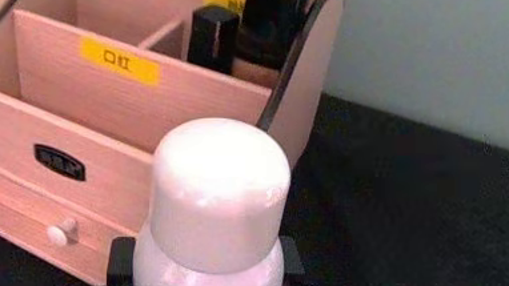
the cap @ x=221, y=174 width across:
0.03 m
